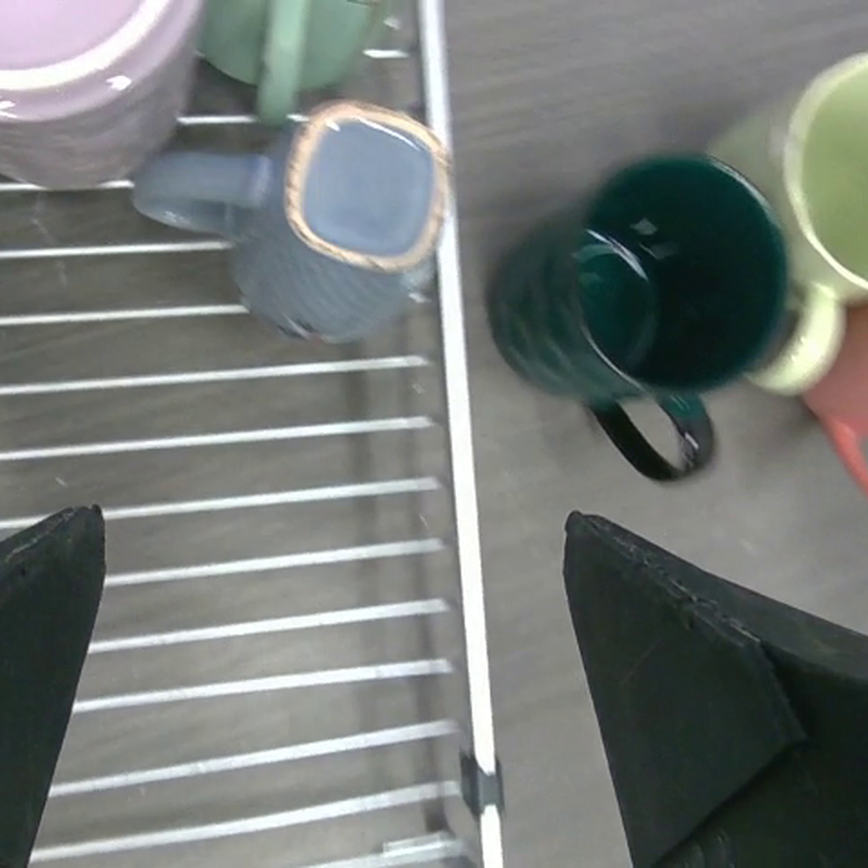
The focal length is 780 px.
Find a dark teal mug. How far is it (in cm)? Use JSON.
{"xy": [641, 288], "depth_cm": 35.3}
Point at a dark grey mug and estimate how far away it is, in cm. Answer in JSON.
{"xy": [326, 207], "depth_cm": 20.3}
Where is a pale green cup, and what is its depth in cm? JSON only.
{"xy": [865, 154], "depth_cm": 32.7}
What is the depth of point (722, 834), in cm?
8.8
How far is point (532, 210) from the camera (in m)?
0.356
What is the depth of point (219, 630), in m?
0.328
